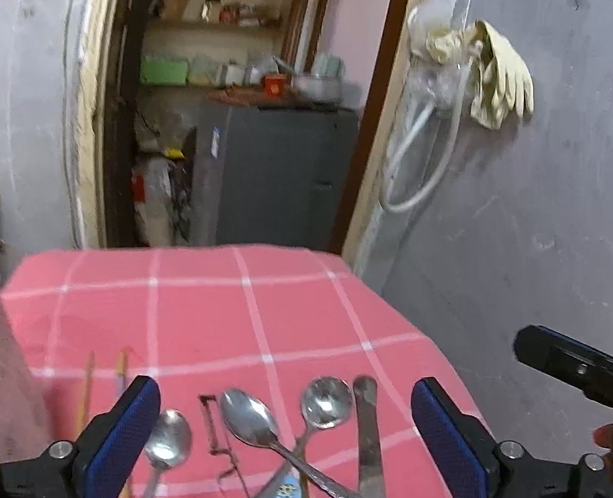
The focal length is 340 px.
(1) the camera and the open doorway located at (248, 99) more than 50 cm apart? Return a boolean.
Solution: true
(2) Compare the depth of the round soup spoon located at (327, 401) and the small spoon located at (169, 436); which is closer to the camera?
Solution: the small spoon
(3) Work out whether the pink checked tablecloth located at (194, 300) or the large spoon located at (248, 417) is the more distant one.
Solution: the pink checked tablecloth
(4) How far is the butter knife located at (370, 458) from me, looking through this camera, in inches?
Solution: 8.3 in
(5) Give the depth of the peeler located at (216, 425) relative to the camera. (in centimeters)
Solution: 22.5 cm
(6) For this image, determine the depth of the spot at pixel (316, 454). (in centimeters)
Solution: 21.9 cm
